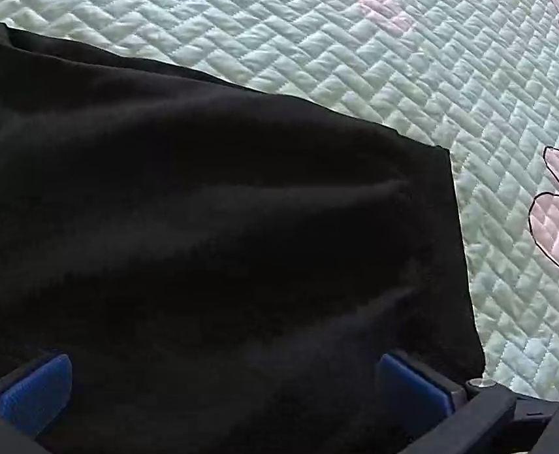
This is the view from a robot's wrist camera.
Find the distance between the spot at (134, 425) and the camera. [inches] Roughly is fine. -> around 7 in
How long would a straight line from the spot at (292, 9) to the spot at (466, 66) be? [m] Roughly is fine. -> around 0.15 m
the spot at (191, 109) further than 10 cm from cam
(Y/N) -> Y
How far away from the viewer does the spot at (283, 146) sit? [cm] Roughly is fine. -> around 24 cm
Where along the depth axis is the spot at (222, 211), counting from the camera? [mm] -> around 216 mm
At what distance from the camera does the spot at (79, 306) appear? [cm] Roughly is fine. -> around 19 cm
